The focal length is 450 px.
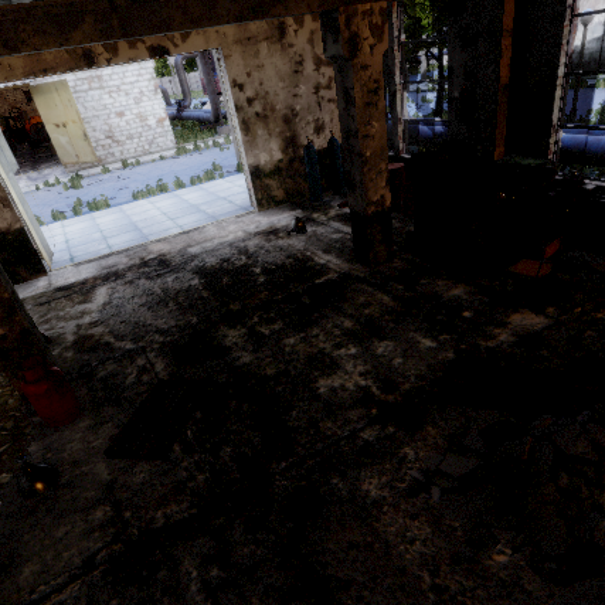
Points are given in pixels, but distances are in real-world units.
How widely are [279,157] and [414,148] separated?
7.34 meters

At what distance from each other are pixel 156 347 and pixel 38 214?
46.6 ft

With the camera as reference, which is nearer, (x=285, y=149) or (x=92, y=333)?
(x=92, y=333)

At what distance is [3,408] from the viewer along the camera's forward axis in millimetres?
6457

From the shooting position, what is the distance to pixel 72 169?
1090 inches

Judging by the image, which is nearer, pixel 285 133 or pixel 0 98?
pixel 285 133

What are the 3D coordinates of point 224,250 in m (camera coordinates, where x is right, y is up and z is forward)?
(-1.79, 1.15, 10.96)

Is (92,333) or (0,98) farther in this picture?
(0,98)

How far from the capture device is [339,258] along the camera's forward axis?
933cm

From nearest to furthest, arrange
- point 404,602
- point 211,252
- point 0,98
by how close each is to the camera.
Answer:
1. point 404,602
2. point 211,252
3. point 0,98

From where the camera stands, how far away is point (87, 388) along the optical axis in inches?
258

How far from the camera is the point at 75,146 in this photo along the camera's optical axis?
26.4 meters

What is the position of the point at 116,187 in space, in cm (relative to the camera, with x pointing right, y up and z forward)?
(-790, 475, 2071)

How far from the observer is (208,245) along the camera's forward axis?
11427mm

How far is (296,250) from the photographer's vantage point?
400 inches

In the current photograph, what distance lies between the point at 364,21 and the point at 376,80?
749mm

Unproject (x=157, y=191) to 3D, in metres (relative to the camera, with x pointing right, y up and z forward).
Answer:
(-5.49, 4.09, 18.40)

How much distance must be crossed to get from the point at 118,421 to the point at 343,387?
2.90 meters

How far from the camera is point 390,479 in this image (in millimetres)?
4160

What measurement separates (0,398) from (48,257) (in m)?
6.35

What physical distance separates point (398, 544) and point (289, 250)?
746 cm

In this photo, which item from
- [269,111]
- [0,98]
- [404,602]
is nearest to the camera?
[404,602]

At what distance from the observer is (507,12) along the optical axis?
8101mm
